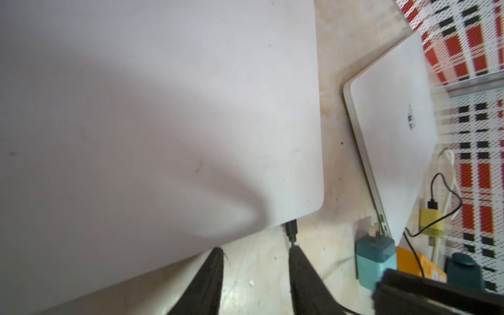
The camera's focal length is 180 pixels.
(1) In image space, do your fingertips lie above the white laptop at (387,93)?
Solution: nope
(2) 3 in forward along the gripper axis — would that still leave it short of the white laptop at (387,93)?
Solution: yep
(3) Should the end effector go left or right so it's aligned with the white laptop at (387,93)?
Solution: right
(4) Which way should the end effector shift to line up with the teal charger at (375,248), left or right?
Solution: right
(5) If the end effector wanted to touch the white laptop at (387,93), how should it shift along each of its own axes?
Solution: right: 17.1 cm / up: 5.3 cm / forward: 17.3 cm
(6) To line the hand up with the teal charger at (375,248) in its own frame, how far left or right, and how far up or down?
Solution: right: 12.5 cm / down: 7.4 cm
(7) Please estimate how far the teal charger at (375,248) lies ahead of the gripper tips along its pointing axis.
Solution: 5.9 cm
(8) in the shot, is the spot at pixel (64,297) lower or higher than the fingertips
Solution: lower
